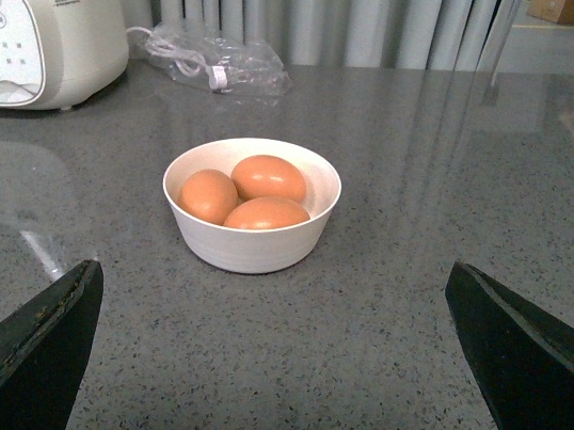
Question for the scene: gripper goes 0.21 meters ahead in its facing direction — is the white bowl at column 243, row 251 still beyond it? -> no
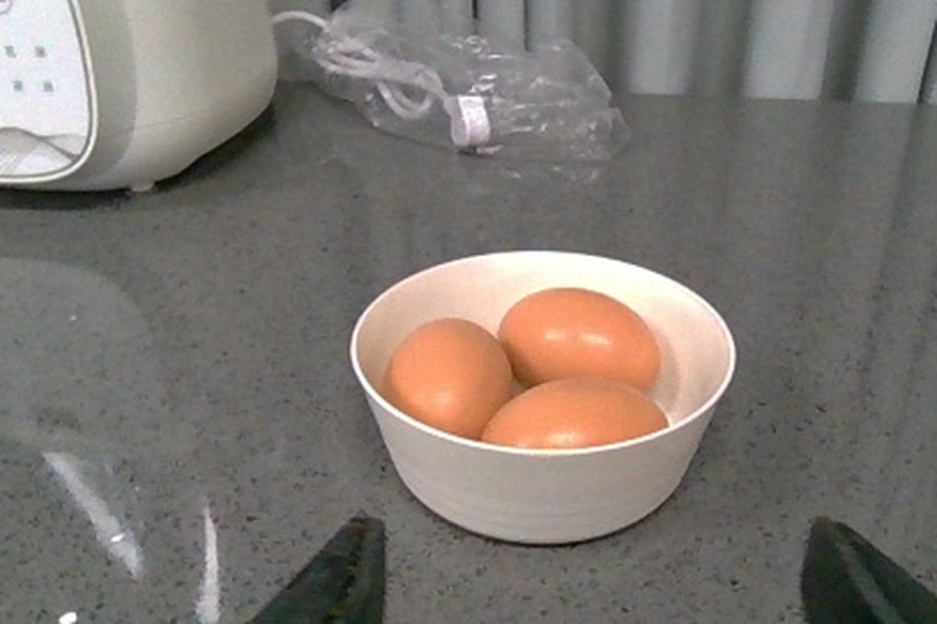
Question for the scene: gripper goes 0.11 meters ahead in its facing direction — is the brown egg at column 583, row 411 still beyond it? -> yes
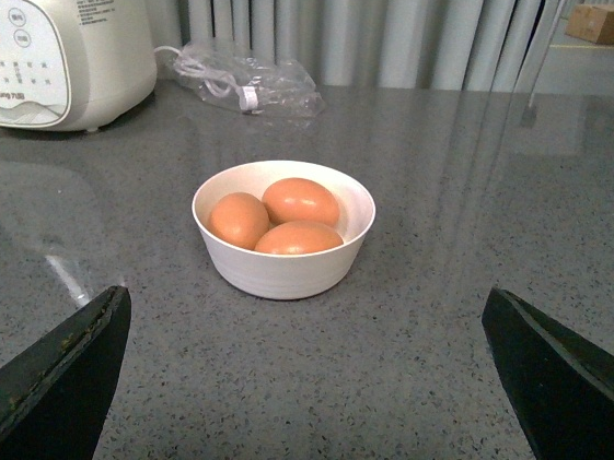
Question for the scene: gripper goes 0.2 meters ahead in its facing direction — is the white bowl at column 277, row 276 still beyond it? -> no
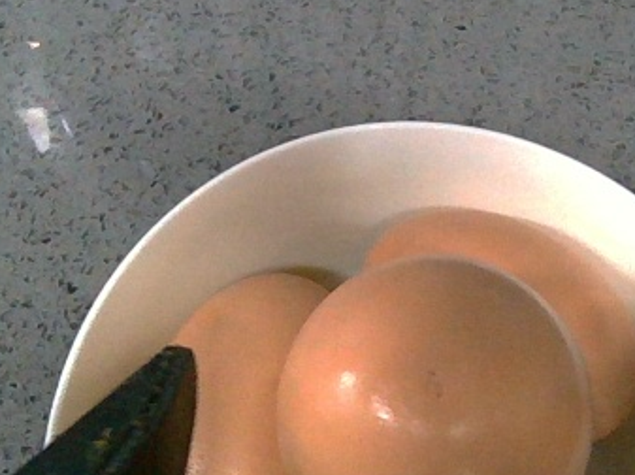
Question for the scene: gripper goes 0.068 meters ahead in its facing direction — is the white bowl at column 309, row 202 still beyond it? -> no
